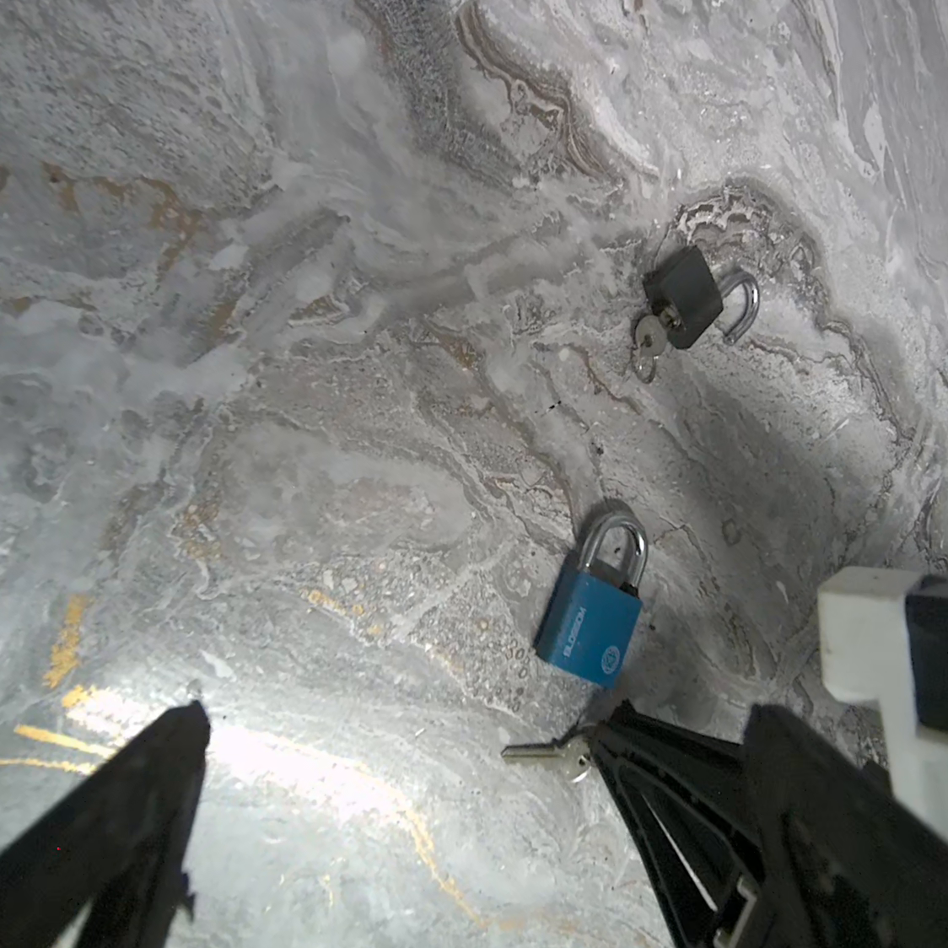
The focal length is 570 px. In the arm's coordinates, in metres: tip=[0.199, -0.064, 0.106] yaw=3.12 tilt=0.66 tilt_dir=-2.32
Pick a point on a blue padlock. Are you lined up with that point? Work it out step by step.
Blue padlock: pixel (590, 621)
Spot straight below the gripper: (329, 591)
Offset right in the image: about 0.095 m
Offset up in the image: about -0.019 m
Image right, in the arm's axes = (cos(yaw), sin(yaw)) = (cos(3.12), sin(3.12)) = (-1.000, 0.022)
Image up, in the arm's axes = (-sin(yaw), cos(yaw)) = (-0.022, -1.000)
Move = offset right * image right + offset up * image up = 0.095 * (-1.000, 0.022) + (-0.019) * (-0.022, -1.000) = (-0.095, 0.021) m
New position = tip + move = (0.199, -0.064) + (-0.095, 0.021) = (0.104, -0.043) m
Distance to move = sqrt((-0.095)^2 + 0.021^2) = 0.097 m
Lined up (within 0.02 m)? 0.097 >= 0.02, so no
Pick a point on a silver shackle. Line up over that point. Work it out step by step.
Silver shackle: pixel (619, 519)
Spot straight below the gripper: (329, 591)
Offset right in the image: about 0.115 m
Offset up in the image: about 0.014 m
Image right, in the arm's axes = (cos(yaw), sin(yaw)) = (cos(3.12), sin(3.12)) = (-1.000, 0.022)
Image up, in the arm's axes = (-sin(yaw), cos(yaw)) = (-0.022, -1.000)
Move = offset right * image right + offset up * image up = 0.115 * (-1.000, 0.022) + 0.014 * (-0.022, -1.000) = (-0.115, -0.011) m
New position = tip + move = (0.199, -0.064) + (-0.115, -0.011) = (0.084, -0.075) m
Distance to move = sqrt((-0.115)^2 + (-0.011)^2) = 0.116 m
Already lined up (within 0.02 m)? 0.116 >= 0.02, so no
